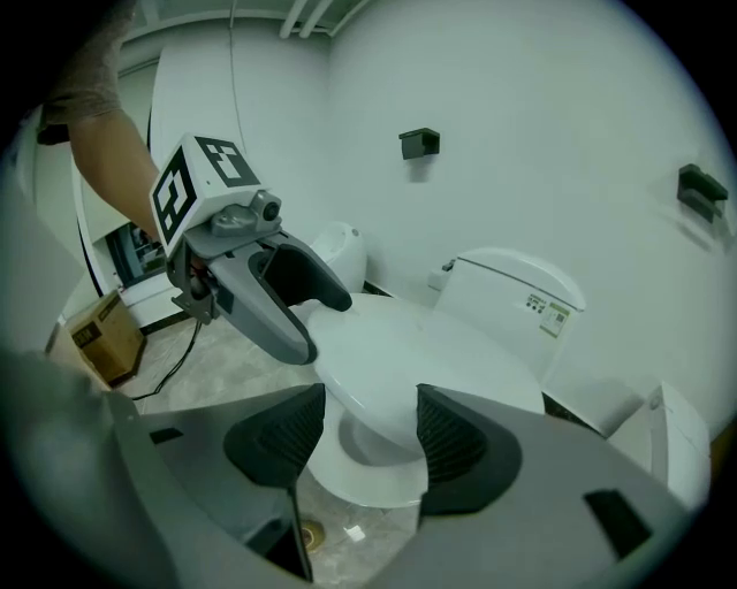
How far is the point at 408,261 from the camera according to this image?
3.556ft

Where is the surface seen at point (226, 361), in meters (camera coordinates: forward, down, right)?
(0.843, 0.415, -0.876)

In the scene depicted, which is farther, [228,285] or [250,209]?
[250,209]

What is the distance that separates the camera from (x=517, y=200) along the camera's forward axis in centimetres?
48.9

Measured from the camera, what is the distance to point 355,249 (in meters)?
1.05

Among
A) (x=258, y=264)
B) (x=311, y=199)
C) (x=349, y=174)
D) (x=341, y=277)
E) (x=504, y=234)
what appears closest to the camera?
(x=258, y=264)

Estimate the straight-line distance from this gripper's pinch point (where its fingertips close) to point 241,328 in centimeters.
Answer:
8.4

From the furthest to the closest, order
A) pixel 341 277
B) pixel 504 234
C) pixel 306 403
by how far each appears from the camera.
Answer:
pixel 341 277 → pixel 504 234 → pixel 306 403

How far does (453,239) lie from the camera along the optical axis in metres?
0.79

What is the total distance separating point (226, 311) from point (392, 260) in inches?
45.59

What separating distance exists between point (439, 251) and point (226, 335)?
1515 mm

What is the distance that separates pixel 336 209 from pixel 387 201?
29.33 inches

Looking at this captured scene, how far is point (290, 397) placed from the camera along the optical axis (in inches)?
2.86

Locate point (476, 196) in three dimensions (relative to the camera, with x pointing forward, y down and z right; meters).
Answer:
(0.618, -0.421, 0.457)

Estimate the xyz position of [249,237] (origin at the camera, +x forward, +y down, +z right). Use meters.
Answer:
(0.120, -0.046, -0.097)

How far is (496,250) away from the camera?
0.40 m

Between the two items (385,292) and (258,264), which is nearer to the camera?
(258,264)

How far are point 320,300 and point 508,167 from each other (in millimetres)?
808

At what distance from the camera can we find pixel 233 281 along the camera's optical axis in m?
0.09

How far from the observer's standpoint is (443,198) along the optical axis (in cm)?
74.4

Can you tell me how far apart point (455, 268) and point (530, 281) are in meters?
0.21

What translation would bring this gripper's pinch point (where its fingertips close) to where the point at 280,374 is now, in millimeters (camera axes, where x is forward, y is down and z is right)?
(707, 374, -466)

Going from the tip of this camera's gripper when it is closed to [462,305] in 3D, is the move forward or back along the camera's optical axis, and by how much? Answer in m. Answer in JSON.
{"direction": "forward", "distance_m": 0.384}

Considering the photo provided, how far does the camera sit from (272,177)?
3.962 feet

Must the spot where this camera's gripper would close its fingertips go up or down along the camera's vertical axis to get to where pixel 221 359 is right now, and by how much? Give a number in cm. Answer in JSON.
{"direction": "down", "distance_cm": 35.7}

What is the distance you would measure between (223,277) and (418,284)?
1.06 metres

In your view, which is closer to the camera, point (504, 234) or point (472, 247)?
point (504, 234)
